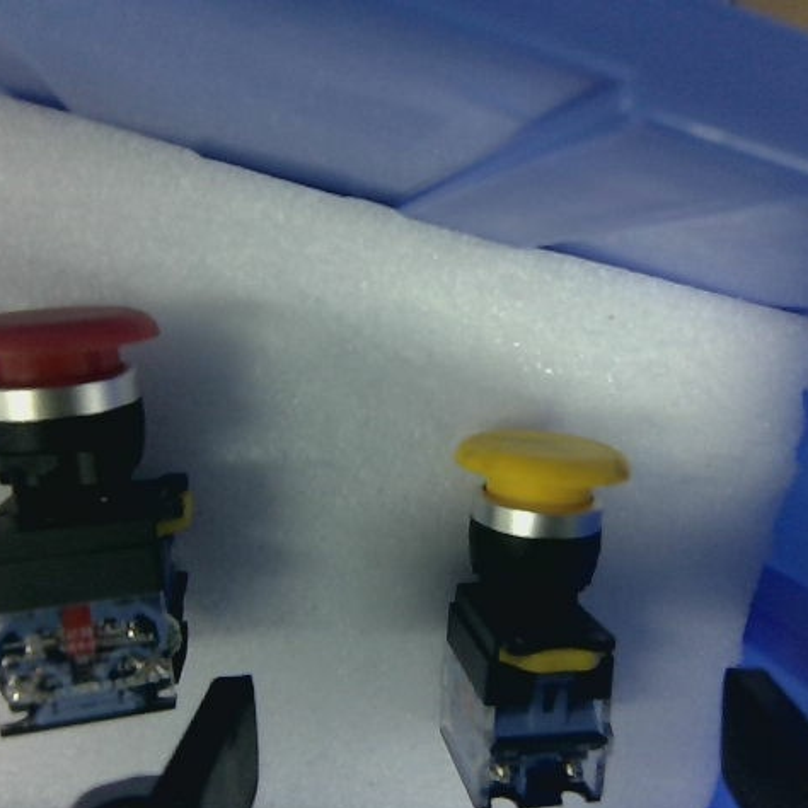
> If an outpainting tool extended the scene outward past the yellow button at (548, 473), away from the red button at (63, 345), which border would grow, right or left? Format: JSON
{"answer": "right"}
> If I tell the robot to shift its gripper rightward in the camera frame, will that help it reach the red button at (63, 345)? Format: JSON
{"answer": "no"}
